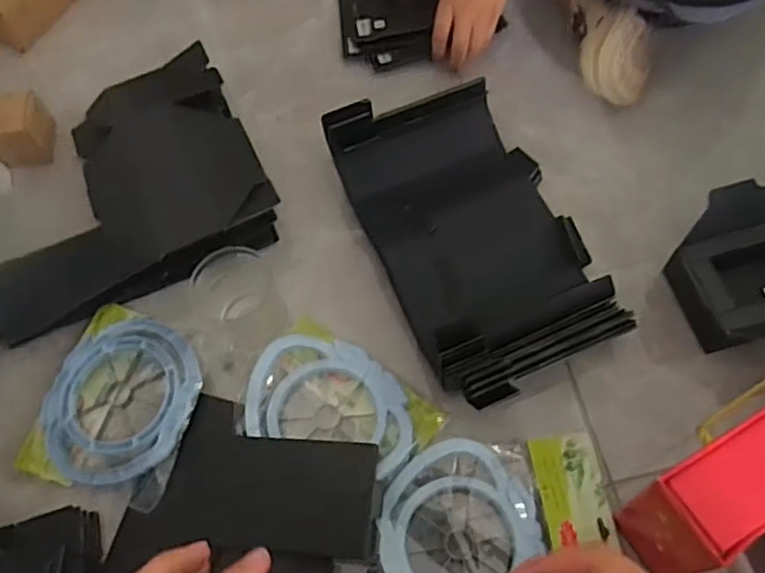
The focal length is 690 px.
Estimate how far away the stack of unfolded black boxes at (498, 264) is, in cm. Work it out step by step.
Opposite edges: (356, 101), (517, 394)
True span ≈ 34.0 cm
Span in pixels = √((517 - 356)² + (394 - 101)²) = 334 px
Distance = focal length · true span / span in pixels = 690 · 34.0 / 334 = 70.2 cm
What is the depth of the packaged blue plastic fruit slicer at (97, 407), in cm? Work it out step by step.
Opposite edges: (132, 310), (67, 486)
True span ≈ 18.5 cm
Span in pixels = √((132 - 67)² + (486 - 310)²) = 188 px
Distance = focal length · true span / span in pixels = 690 · 18.5 / 188 = 67.9 cm
